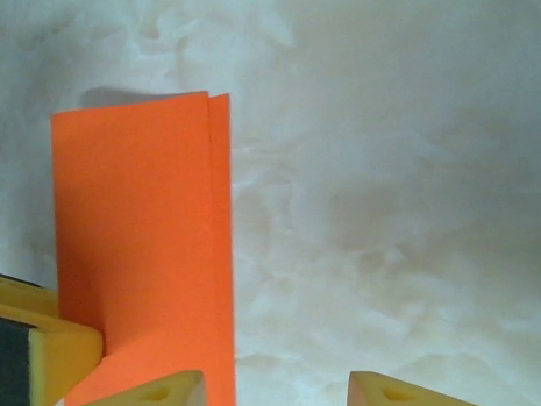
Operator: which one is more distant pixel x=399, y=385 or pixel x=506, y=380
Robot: pixel x=506, y=380
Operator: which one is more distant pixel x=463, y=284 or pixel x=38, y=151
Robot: pixel x=38, y=151
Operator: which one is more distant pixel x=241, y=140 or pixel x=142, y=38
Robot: pixel x=142, y=38
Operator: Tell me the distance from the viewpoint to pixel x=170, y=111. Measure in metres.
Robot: about 0.188 m
